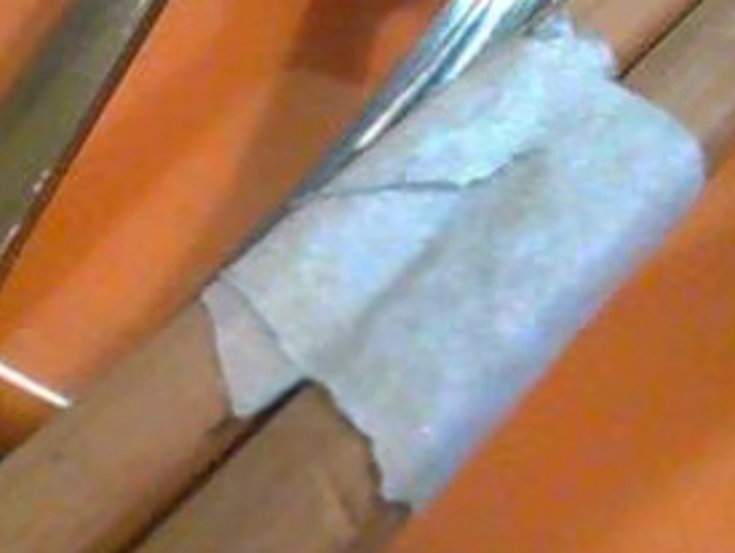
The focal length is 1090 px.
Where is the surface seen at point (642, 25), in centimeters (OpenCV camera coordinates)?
(1.5, -1.4, 6.3)

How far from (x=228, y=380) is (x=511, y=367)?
0.015 m

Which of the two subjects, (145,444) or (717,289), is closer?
(145,444)

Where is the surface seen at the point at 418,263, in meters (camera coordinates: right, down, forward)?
(0.002, -0.001, 0.057)

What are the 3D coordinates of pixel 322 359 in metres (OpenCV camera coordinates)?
(-0.002, 0.004, 0.056)

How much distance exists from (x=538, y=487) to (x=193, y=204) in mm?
35

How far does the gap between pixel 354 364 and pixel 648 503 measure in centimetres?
2.4

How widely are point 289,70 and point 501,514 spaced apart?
1.92 inches

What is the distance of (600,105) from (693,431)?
0.024 metres

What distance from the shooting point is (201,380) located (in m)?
0.056

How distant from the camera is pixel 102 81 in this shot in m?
0.076

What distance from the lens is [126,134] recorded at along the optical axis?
89mm

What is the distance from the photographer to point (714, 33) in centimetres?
6.5

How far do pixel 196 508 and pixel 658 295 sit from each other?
0.130 feet

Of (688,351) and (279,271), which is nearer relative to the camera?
(279,271)

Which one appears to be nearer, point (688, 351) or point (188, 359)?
point (188, 359)

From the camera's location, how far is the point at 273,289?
5.6cm

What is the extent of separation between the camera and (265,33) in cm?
10.3

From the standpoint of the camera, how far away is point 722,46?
2.54 inches

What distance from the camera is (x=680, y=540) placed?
0.222 feet

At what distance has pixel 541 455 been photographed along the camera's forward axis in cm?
7.0
